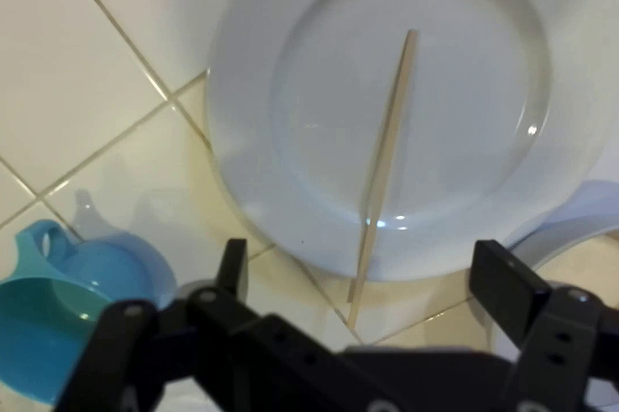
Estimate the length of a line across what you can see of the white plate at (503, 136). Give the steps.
True size ≈ 21.7 cm
Edge pixels: (211, 140), (606, 140)
Size in pixels = 606 - 211 = 395 px
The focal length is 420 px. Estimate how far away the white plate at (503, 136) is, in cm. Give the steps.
Distance = focal length * true size / size in pixels = 420 * 21.7 / 395 = 23.1 cm
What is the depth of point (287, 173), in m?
0.244
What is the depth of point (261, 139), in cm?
23.4
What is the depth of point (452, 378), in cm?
8.7
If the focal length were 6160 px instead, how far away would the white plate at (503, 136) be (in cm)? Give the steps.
Distance = focal length * true size / size in pixels = 6160 * 21.7 / 395 = 338.4 cm
